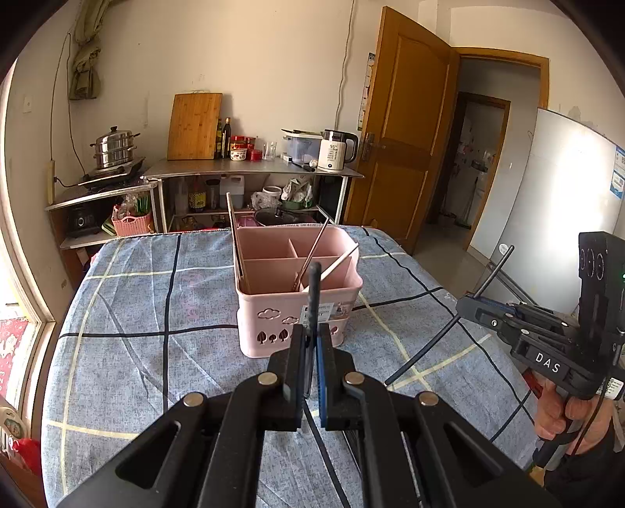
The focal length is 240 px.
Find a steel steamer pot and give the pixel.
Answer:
[115,147]

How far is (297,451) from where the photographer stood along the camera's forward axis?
0.200 m

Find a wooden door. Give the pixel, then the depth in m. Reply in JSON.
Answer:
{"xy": [406, 129], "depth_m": 1.320}

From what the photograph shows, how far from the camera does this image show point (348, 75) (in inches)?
50.90

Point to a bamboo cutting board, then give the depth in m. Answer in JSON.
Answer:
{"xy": [194, 126], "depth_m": 1.146}

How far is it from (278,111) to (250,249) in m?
1.441

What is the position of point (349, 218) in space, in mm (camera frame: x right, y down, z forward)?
(279, -341, 1597)

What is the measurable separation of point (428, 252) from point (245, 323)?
8.007 feet

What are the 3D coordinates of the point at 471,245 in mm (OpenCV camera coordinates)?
(2027, -293, 2487)

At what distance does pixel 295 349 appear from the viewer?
0.320ft

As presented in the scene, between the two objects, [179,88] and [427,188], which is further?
[427,188]

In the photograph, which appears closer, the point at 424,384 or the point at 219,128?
the point at 424,384

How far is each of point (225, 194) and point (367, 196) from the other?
3.060ft

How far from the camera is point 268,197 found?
1.490m

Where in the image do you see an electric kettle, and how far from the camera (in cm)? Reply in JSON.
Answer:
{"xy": [336, 151], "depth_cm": 117.9}

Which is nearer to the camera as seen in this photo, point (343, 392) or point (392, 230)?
point (343, 392)

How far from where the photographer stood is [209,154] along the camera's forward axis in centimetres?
126.1

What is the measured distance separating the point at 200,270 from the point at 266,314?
0.750 feet

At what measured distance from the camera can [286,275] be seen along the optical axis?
0.291 m

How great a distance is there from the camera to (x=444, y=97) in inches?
48.28

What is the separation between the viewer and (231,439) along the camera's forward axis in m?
0.051
